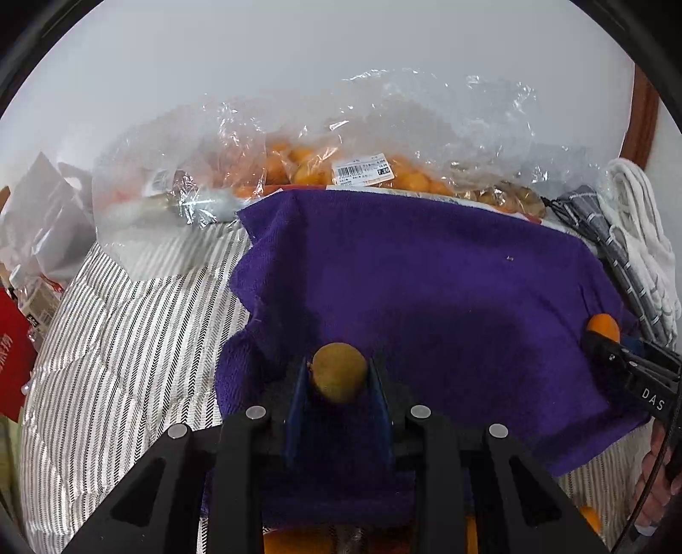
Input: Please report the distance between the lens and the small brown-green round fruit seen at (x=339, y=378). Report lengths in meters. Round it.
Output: Roughly 0.10 m.
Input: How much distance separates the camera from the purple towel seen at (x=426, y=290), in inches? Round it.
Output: Roughly 7 in.
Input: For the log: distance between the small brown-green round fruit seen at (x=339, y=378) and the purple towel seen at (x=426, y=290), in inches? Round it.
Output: Roughly 4 in.
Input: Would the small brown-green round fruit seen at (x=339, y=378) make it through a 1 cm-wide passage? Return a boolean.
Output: False
